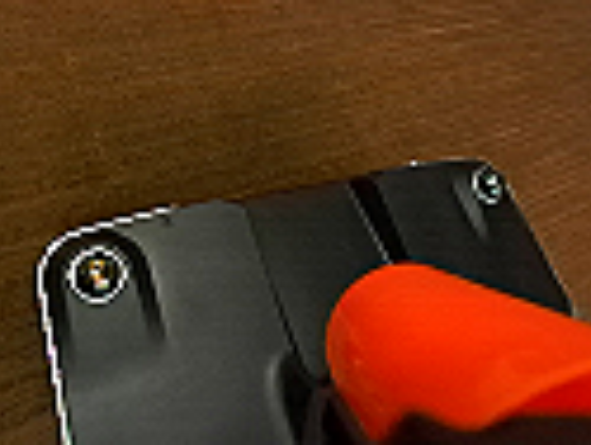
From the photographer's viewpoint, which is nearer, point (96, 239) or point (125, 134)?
point (96, 239)

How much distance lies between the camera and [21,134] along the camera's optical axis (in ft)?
1.86

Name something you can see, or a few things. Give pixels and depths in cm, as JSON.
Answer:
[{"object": "orange dish", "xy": [470, 343], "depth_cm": 11.3}]

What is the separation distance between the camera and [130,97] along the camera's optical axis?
0.66 metres

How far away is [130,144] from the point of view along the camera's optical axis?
0.57 metres

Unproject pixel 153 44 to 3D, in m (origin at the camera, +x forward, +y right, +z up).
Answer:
(0.772, -0.260, 0.325)

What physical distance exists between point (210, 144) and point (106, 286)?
27.0 cm

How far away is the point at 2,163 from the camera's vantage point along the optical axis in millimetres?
527

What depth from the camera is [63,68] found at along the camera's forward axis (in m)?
0.69

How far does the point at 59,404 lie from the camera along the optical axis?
39.0 cm

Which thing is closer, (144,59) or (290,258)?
(290,258)

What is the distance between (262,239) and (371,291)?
0.40 meters

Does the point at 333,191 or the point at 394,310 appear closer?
the point at 394,310

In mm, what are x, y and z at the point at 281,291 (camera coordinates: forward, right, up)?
(526, -18, -84)

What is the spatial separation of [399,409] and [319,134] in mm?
576

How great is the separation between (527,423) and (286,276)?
0.46 metres

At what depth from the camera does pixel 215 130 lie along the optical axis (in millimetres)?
647

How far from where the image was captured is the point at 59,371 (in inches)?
15.61
